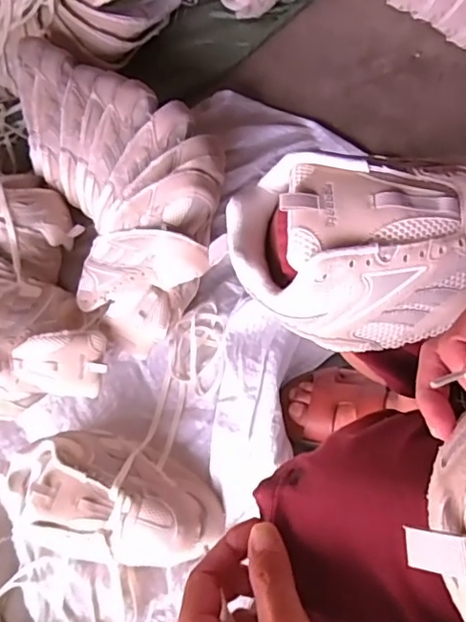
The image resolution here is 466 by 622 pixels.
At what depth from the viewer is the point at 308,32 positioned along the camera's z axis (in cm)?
100.4

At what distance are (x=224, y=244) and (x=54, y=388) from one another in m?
0.421

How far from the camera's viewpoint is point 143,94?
0.831 metres

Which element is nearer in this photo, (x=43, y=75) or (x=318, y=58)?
(x=43, y=75)

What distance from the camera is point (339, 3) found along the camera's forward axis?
104.7 centimetres

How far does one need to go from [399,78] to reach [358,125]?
0.129 m

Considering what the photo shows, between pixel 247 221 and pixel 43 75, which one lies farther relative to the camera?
pixel 43 75

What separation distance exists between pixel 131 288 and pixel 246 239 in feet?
1.256

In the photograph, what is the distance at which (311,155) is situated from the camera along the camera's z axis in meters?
0.359

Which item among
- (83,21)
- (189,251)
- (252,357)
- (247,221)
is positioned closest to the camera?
(247,221)

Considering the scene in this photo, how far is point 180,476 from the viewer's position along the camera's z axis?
0.789 metres

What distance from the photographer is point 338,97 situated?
0.993m

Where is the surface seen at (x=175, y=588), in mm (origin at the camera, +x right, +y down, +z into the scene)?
(-68, 337, 732)

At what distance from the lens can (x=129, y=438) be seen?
800 millimetres

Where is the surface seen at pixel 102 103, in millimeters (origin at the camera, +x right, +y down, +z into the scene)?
(-193, -315, 822)

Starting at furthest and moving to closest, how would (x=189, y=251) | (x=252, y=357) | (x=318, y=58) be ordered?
(x=318, y=58) > (x=252, y=357) > (x=189, y=251)

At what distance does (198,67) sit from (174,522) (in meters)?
0.795

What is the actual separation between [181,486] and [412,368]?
0.427 meters

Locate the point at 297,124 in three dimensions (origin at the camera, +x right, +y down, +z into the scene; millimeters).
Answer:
(117, -336, 961)

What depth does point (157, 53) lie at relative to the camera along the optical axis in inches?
40.04

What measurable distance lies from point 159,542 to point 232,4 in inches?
36.44

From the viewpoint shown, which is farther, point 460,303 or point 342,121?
point 342,121

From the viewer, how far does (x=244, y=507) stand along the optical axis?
0.748 m
